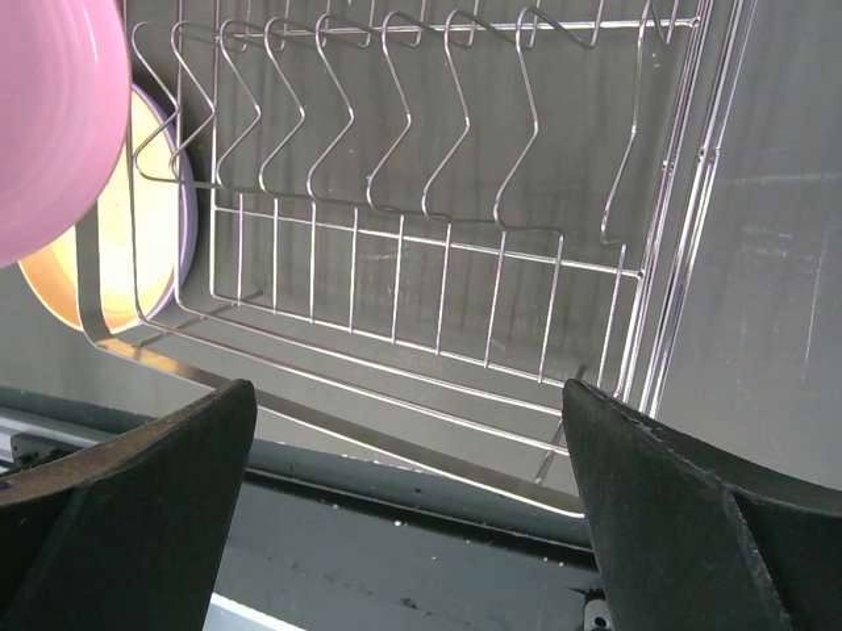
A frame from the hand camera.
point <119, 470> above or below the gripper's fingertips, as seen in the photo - below
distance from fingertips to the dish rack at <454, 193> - 18 cm
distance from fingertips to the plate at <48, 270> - 44 cm
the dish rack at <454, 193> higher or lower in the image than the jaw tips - higher
